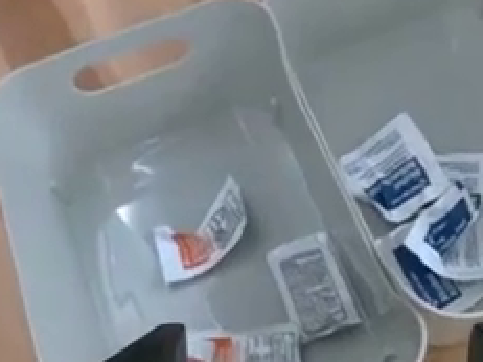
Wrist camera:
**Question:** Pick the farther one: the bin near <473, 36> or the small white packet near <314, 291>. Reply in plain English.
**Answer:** When the bin near <473, 36> and the small white packet near <314, 291> are compared by camera distance, the farther is the bin.

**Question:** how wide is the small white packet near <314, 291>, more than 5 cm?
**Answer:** No

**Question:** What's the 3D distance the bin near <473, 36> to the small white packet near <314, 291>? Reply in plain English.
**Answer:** The distance from the bin near <473, 36> to the small white packet near <314, 291> is 0.178 m.

